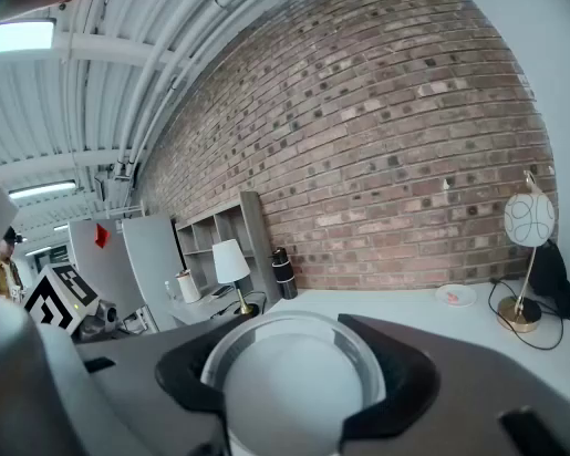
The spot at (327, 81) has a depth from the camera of 0.600 metres.
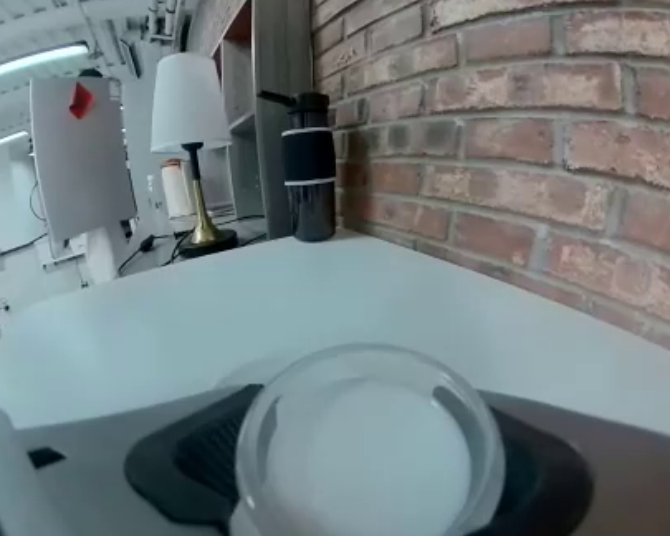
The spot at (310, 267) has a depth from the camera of 0.345 metres.
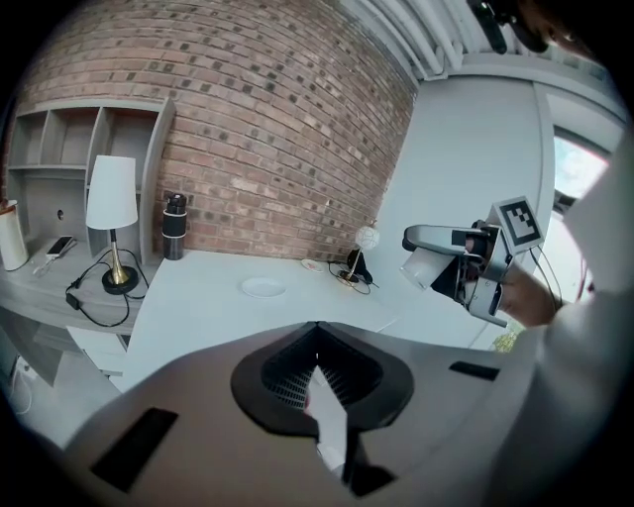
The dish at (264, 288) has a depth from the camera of 0.560 metres.
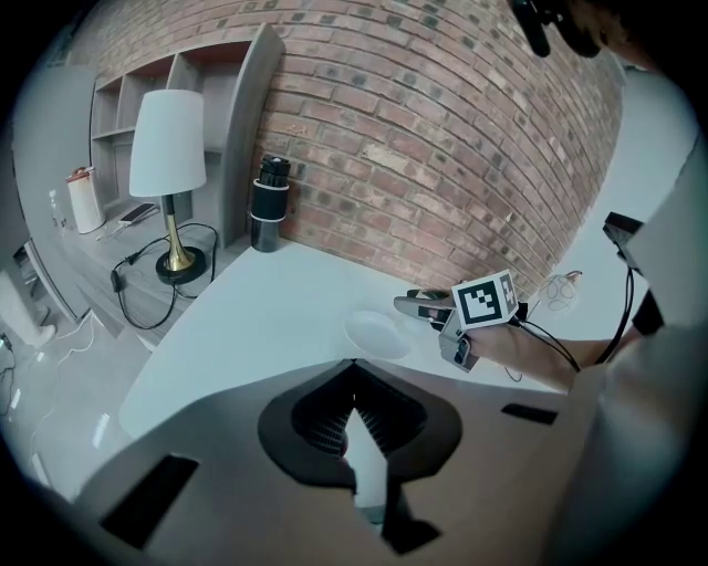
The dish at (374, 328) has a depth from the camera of 0.384 metres.
